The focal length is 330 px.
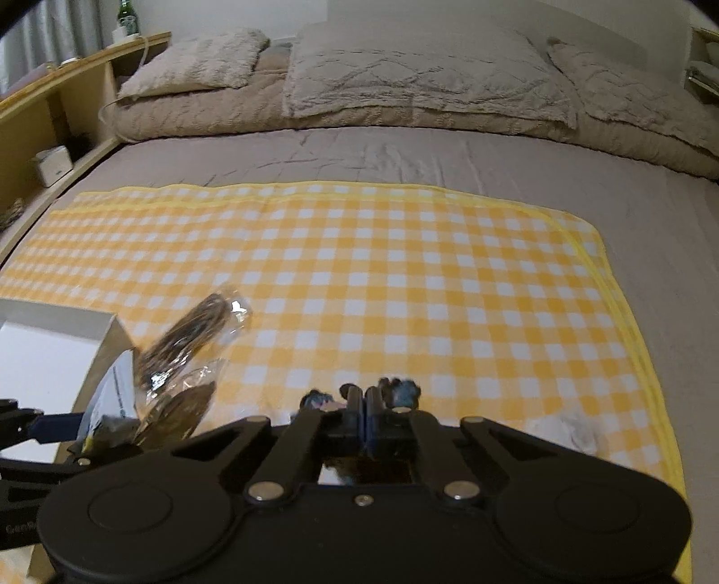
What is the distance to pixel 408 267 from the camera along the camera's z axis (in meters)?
0.35

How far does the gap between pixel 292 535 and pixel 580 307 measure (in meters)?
0.36

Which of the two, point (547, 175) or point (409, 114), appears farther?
point (409, 114)

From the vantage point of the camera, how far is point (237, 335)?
294mm

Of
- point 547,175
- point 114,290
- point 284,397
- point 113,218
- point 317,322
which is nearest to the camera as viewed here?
point 284,397

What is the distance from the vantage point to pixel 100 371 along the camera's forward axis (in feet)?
0.73

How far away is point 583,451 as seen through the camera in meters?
0.18

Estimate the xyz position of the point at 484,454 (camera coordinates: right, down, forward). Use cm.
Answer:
(2.8, 3.4, 7.0)

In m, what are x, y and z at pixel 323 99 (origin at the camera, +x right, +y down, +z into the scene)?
(-0.093, -0.454, 0.609)

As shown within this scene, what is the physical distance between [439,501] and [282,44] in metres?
1.05

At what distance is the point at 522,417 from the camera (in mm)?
237

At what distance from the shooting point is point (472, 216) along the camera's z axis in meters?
0.41

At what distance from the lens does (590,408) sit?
0.24 m

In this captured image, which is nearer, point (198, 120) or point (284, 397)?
point (284, 397)

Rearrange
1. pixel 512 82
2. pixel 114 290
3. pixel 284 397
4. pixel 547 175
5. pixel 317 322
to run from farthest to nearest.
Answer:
pixel 512 82
pixel 547 175
pixel 114 290
pixel 317 322
pixel 284 397

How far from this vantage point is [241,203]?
43.8 cm

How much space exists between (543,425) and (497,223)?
0.28 m

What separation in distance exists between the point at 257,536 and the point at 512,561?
0.04m

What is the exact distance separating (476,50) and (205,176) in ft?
2.28

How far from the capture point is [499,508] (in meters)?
0.05

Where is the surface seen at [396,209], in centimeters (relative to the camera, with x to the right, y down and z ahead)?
(3.8, -13.2, 41.6)

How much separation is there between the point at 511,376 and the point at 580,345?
9.2cm
